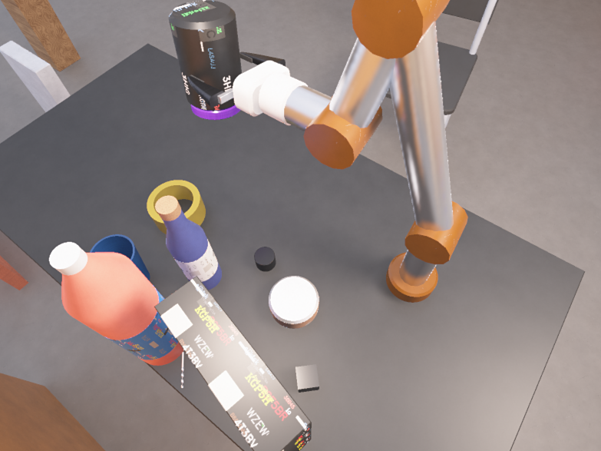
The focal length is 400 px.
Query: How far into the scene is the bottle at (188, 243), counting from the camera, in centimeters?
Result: 58
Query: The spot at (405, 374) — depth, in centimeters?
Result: 63
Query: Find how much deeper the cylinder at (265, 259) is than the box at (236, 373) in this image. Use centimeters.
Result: 34
